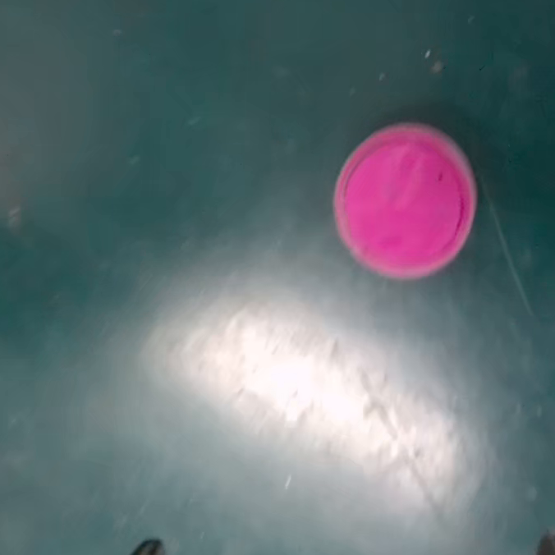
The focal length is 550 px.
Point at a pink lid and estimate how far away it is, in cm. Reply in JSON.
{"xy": [408, 185], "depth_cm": 12.7}
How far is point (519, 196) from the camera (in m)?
0.135
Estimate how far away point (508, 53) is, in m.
0.128
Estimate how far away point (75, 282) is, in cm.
16.6
